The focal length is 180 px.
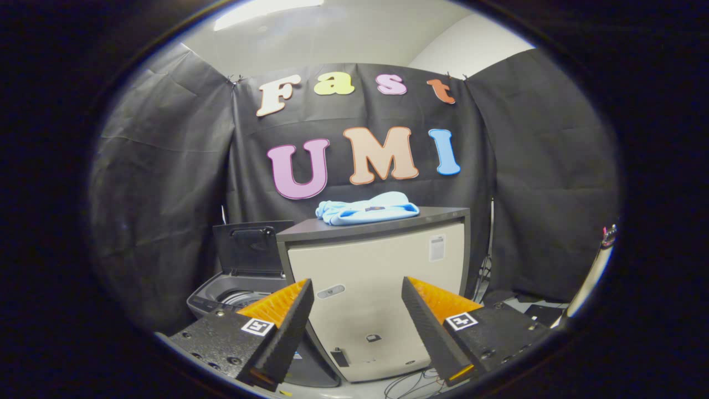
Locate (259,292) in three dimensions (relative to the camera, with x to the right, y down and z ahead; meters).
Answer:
(-0.365, 0.362, 0.522)

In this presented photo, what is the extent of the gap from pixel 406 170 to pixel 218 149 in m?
0.958

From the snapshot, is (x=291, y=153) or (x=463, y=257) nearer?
(x=463, y=257)

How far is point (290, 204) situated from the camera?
0.820 meters

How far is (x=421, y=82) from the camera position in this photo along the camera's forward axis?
885 mm

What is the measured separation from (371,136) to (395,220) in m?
0.670

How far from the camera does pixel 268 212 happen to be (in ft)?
2.671

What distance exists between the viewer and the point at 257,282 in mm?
525

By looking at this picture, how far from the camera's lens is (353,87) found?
82.5 cm

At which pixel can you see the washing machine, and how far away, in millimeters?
(238, 296), 468 millimeters

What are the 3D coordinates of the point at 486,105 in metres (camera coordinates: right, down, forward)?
(0.934, -0.851, 0.872)

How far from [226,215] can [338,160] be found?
25.45 inches

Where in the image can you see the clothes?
(367, 208)

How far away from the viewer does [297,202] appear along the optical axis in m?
0.823

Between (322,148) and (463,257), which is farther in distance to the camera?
(322,148)

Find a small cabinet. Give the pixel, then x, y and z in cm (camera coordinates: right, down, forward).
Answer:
(383,299), at (4.8, 21.5, 32.2)

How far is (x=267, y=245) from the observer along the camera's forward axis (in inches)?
22.40

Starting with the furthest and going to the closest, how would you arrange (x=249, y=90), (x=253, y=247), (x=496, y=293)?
(x=496, y=293) → (x=249, y=90) → (x=253, y=247)

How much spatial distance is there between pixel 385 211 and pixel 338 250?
0.116 meters

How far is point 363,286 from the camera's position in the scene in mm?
313
